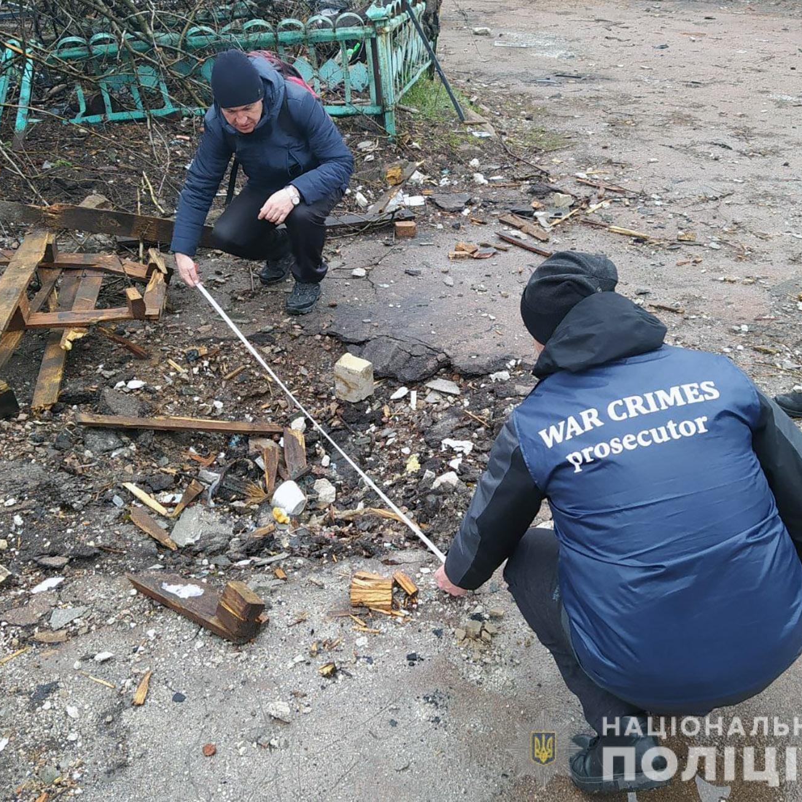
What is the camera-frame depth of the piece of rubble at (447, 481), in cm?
360.5
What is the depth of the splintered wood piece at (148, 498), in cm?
354.7
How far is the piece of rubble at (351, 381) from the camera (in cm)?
419.1
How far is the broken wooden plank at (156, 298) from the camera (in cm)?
436.7
